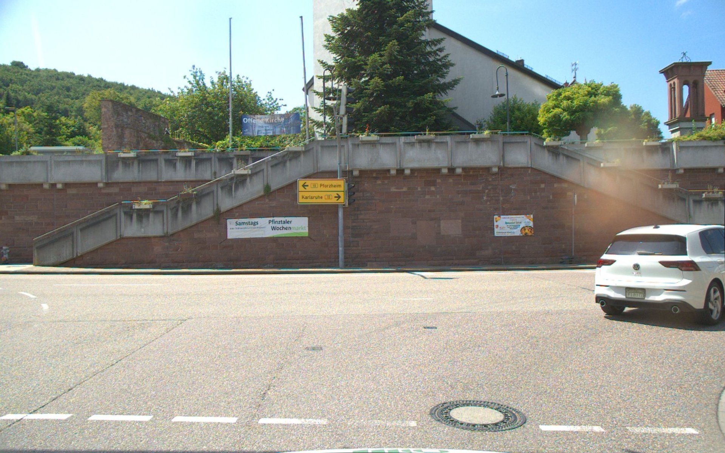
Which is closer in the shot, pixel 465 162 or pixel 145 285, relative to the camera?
pixel 145 285

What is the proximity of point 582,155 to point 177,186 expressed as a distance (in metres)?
18.6

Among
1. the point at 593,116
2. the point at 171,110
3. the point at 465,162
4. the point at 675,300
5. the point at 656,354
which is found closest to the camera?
the point at 656,354

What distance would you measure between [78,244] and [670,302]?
24.1 metres

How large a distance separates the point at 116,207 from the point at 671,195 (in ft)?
83.1

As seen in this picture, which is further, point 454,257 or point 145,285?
point 454,257

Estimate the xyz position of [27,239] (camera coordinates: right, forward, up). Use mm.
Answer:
(-16159, 28878, -769)

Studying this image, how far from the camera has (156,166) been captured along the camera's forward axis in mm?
28943

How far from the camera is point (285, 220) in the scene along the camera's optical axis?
86.5 ft

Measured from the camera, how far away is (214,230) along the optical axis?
2634cm

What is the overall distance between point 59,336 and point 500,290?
9.01 m

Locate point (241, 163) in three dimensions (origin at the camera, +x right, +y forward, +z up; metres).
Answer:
(-5.45, 26.17, 2.42)

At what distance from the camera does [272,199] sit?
26.4m

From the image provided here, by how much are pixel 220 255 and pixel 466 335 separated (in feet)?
64.2

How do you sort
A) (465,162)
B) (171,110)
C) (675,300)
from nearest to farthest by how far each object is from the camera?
(675,300)
(465,162)
(171,110)

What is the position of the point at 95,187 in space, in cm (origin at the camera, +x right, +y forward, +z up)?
(-1301, 2906, 161)

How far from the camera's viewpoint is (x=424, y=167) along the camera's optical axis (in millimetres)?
25944

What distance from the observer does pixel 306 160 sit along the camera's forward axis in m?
26.0

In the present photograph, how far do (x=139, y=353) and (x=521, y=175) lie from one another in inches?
857

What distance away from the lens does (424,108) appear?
3157cm

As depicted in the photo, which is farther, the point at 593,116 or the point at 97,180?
the point at 593,116

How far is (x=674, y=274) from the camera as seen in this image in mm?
8903

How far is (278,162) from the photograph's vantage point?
26.4m
